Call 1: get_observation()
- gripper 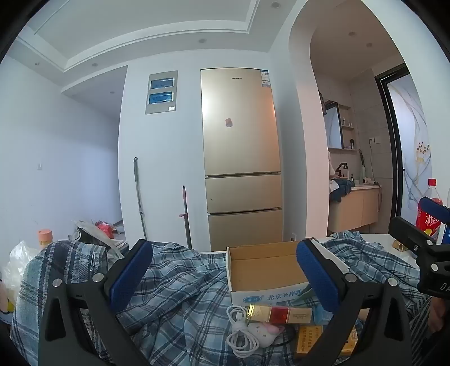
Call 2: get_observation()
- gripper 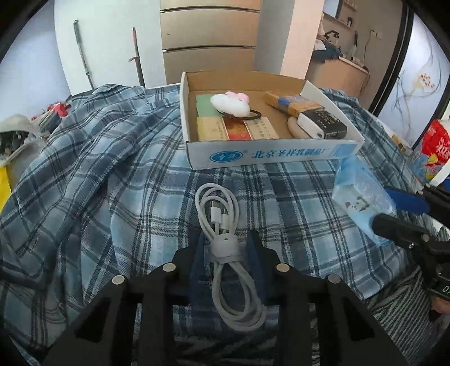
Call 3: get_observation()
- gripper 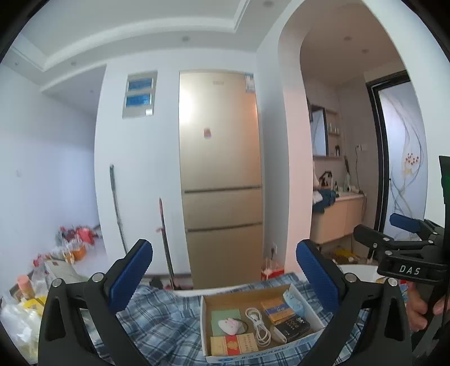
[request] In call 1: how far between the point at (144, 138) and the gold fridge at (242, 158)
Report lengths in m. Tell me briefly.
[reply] Estimated: 1.060 m.
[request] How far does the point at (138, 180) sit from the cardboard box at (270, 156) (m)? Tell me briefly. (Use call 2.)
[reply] Close to 0.140 m.
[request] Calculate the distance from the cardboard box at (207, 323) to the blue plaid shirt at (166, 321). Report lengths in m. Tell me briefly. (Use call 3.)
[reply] Roughly 0.097 m.
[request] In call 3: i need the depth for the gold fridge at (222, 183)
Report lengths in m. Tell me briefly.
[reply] Depth: 1.073 m.
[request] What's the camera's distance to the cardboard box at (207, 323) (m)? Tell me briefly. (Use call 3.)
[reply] Estimated at 0.306 m.
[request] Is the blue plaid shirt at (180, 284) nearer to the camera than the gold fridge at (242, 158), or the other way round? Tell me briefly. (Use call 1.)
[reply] The blue plaid shirt, I think.
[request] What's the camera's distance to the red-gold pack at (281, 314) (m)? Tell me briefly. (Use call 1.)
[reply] About 0.175 m from the camera.
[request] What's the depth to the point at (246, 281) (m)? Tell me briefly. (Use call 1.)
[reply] Approximately 0.329 m.
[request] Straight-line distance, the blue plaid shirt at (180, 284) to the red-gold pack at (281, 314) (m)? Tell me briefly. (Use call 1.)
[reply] Straight line: 0.203 m.
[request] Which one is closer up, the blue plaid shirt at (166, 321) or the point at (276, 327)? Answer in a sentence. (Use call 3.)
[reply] That would be the point at (276, 327).
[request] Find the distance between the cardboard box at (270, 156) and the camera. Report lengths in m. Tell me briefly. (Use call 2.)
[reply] Approximately 0.175 m.
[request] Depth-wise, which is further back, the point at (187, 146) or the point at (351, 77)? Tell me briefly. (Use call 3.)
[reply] The point at (351, 77), by depth.
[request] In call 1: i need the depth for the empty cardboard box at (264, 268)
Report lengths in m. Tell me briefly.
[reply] Roughly 0.377 m.
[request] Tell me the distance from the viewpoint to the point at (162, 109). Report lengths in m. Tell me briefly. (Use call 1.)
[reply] Somewhere near 1.536 m.
